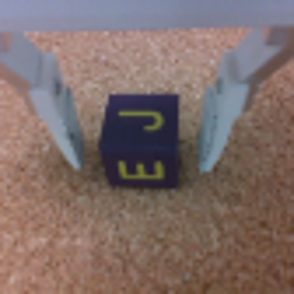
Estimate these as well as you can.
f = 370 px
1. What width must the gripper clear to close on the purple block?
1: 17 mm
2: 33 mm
2: 33 mm
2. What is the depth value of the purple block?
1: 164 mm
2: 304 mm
1: 164 mm
